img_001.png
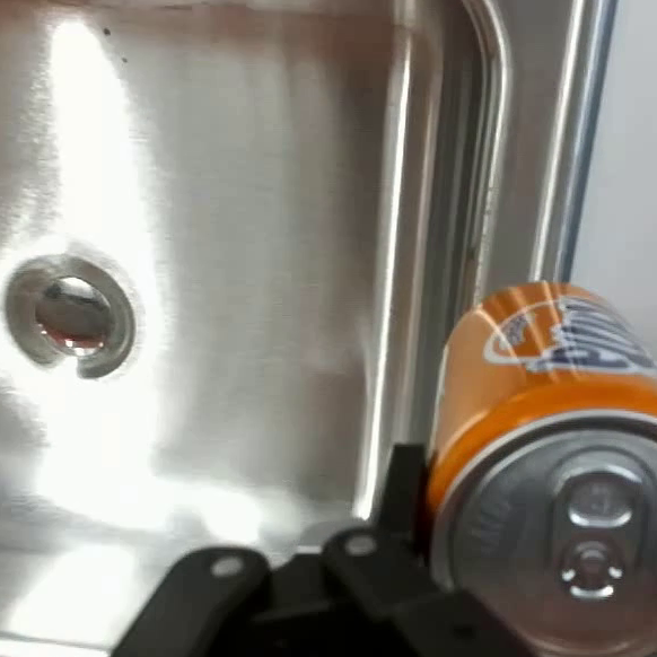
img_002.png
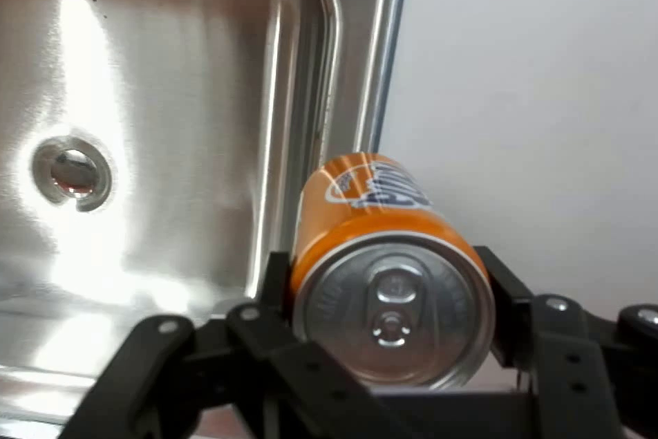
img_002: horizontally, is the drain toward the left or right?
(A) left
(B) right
A
